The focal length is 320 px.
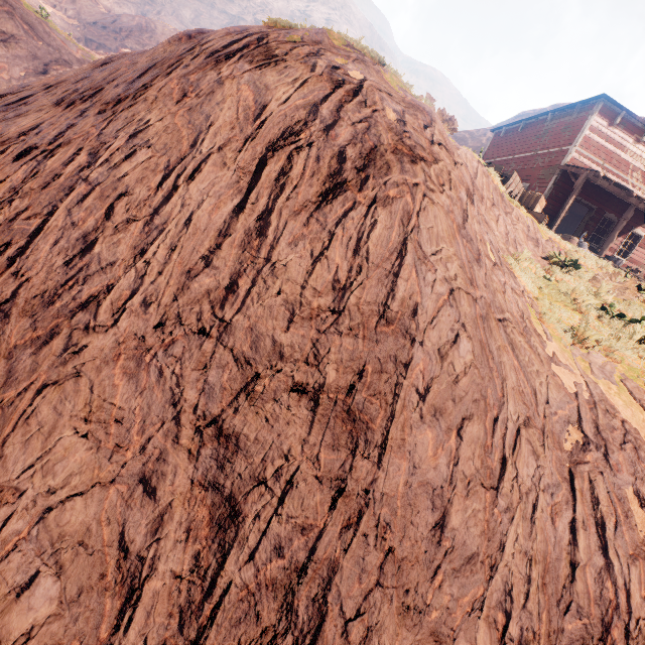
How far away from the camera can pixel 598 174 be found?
1342 centimetres

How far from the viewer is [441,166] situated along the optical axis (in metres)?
4.31

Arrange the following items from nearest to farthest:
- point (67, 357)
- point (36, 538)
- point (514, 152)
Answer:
1. point (36, 538)
2. point (67, 357)
3. point (514, 152)

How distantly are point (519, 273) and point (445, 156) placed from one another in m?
2.51

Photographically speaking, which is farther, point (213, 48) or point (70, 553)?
point (213, 48)

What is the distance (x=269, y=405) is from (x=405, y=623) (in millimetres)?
2006

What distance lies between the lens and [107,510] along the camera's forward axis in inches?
102

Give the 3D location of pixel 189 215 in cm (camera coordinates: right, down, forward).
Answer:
(-140, -113, 340)

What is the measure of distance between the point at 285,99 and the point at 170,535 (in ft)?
15.3

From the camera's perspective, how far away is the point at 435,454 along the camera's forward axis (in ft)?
9.37

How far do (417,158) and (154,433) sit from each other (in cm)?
401

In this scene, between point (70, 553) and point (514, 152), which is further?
point (514, 152)

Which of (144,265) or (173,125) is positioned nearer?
(144,265)

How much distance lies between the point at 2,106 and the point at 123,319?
664 centimetres

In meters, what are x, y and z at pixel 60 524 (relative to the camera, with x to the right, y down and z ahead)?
(-2.07, 1.60, 2.55)

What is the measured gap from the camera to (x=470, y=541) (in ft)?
9.06

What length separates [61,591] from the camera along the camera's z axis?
244 cm

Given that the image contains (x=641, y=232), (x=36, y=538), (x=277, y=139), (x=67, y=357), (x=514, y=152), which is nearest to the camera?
(x=36, y=538)

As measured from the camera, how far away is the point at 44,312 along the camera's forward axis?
10.2 ft

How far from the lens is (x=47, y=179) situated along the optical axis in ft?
12.9

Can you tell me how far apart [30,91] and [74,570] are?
8.98m

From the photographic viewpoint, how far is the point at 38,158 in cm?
425

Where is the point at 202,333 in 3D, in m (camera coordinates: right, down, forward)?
(-1.12, 0.10, 2.99)
